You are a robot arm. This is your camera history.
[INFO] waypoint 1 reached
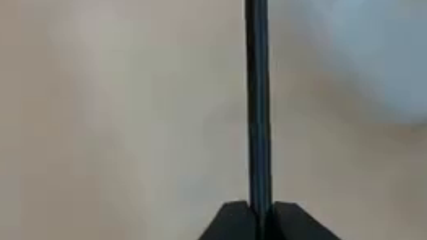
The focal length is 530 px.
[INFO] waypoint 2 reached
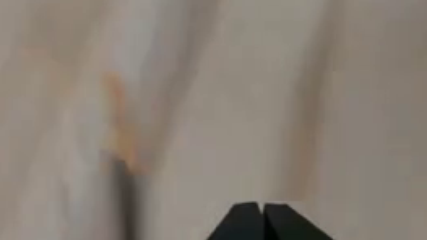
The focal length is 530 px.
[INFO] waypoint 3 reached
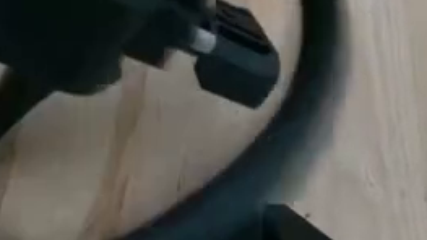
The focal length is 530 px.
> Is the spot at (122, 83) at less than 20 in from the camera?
yep
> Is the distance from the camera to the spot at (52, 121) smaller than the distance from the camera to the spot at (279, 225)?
nope
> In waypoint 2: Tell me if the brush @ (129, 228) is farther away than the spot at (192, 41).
nope
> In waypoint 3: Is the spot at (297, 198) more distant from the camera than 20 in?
nope
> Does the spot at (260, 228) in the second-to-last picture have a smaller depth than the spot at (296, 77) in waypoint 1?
yep
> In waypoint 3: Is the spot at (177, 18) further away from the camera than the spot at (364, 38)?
nope
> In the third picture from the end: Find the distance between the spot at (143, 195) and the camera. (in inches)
8.4 in
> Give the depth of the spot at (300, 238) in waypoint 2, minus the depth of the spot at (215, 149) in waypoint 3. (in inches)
-5.7 in
